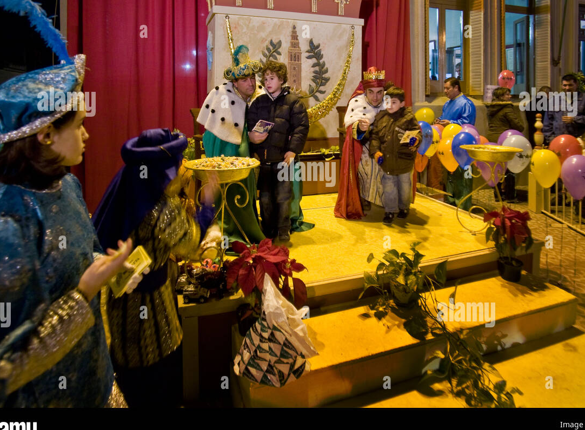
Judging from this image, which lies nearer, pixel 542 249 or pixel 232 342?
pixel 232 342

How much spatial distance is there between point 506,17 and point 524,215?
7294mm

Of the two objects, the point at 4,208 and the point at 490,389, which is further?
the point at 490,389

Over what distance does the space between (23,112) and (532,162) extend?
411cm

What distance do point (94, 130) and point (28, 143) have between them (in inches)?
184

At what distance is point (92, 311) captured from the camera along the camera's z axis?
1234mm

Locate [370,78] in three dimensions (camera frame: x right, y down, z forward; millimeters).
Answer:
(807, -1414, 4120)

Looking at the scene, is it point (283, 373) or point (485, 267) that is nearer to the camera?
point (283, 373)

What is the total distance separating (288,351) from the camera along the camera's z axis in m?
1.93

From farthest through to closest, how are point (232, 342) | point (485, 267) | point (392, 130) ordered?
1. point (392, 130)
2. point (485, 267)
3. point (232, 342)

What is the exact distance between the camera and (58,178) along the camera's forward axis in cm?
125

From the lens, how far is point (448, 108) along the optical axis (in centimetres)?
559

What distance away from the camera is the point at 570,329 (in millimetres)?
2914

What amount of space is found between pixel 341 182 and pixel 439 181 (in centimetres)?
287

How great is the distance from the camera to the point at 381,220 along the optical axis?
14.3 feet

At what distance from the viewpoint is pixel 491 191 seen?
6926mm

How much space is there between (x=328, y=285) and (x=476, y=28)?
7.23 metres

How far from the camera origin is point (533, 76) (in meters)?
8.51

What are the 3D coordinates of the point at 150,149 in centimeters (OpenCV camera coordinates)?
(-61, -28, 175)

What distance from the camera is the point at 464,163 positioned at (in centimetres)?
415

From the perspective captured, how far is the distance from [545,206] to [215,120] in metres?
4.71

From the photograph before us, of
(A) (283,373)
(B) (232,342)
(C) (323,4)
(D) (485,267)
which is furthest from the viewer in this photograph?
(C) (323,4)

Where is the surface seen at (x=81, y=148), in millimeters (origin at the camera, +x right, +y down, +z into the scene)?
(-677, -214, 1330)
